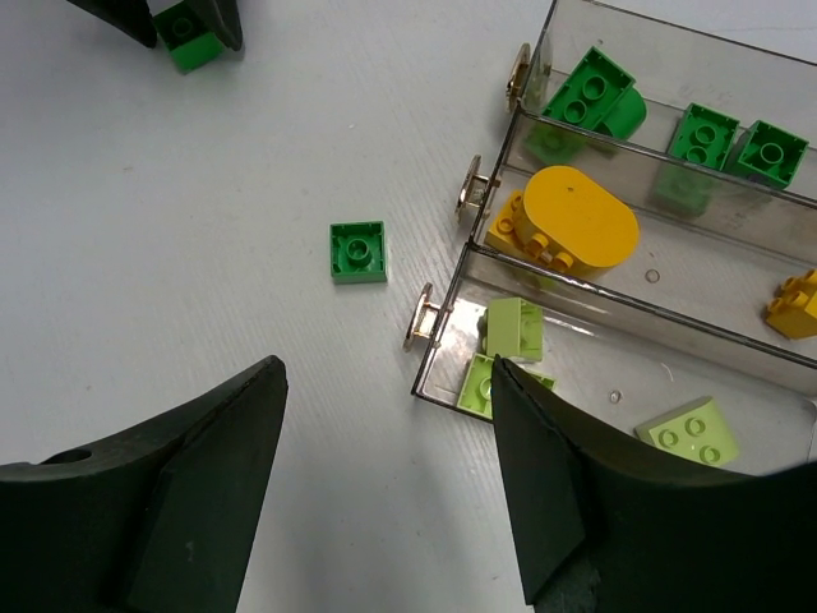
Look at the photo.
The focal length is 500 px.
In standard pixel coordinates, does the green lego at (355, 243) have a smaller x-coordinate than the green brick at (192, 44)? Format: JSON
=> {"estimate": "no"}
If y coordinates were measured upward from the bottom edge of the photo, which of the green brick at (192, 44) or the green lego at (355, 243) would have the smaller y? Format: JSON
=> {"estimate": "the green lego"}
